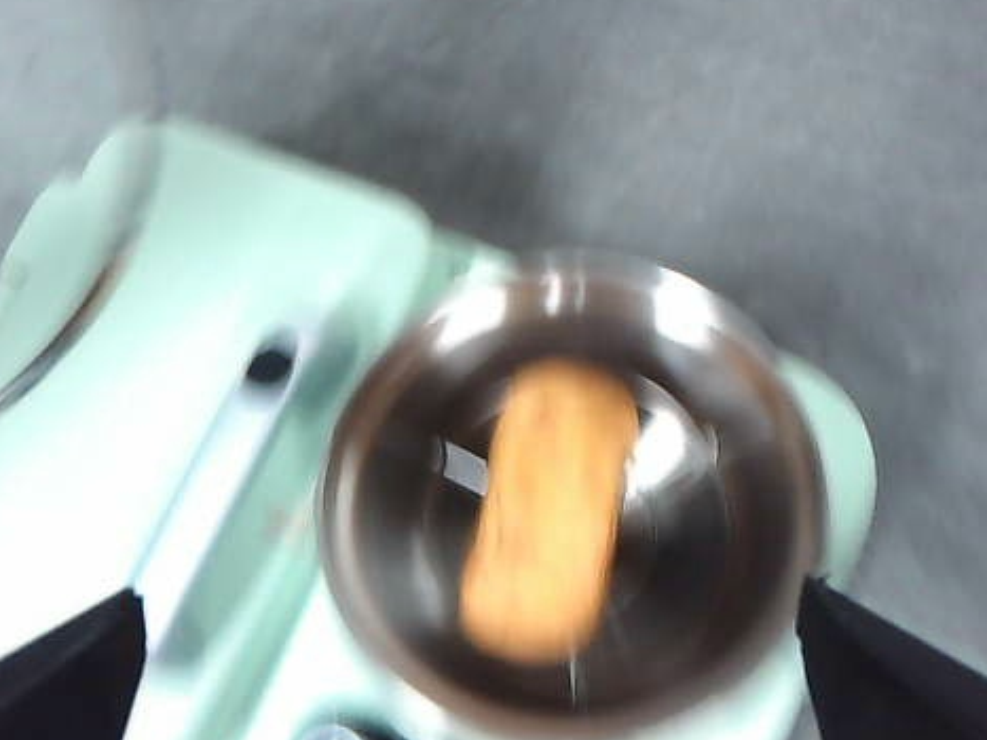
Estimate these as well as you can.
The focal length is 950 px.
how far left or right do the fingers have to go to be in line with the potato near (550, 502)
Give it in inches. Just the number. Positive means right. Answer: 0.9
how far is the potato near (550, 502) in front of gripper along the direction its pointing
Give it in inches. Just the number. Answer: 6.1
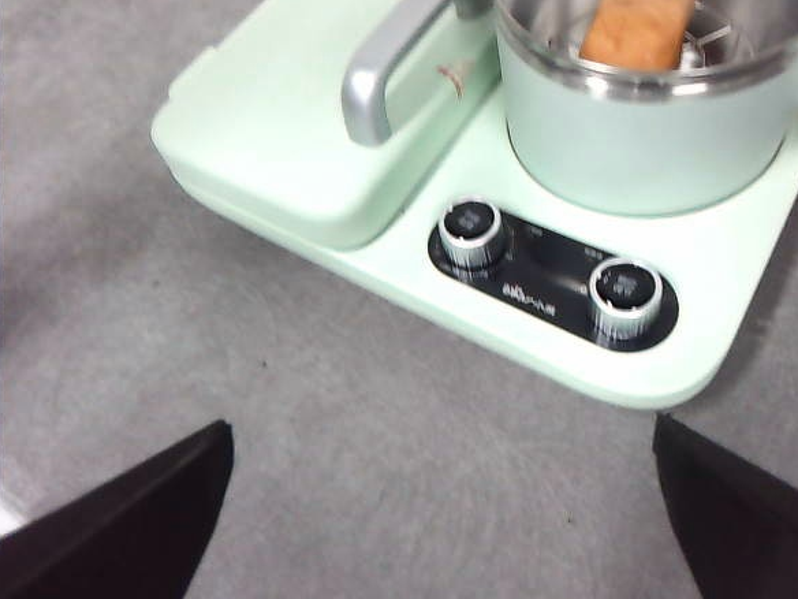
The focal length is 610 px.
how far left or right do the fingers have to go to be in line with the potato
Give it in inches. Just the number. Count right as positive. Answer: 3.6
how far is the potato in front of gripper along the direction its pointing
Give it in inches. Just the number. Answer: 8.3
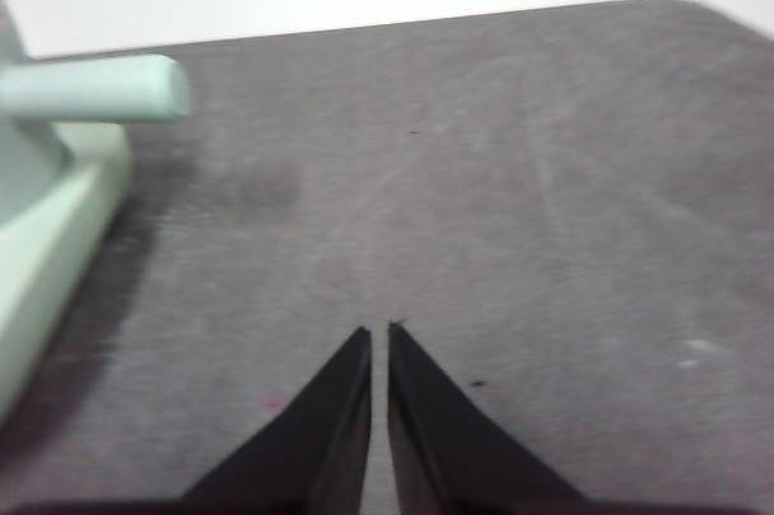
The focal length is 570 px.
how far left or right do the fingers have to go to be in line with the steamer handle
Give it in inches. Just the number. Count right as positive. Answer: -5.0
how far is the steamer handle in front of gripper along the direction its pointing
Give it in inches. Just the number. Answer: 6.2
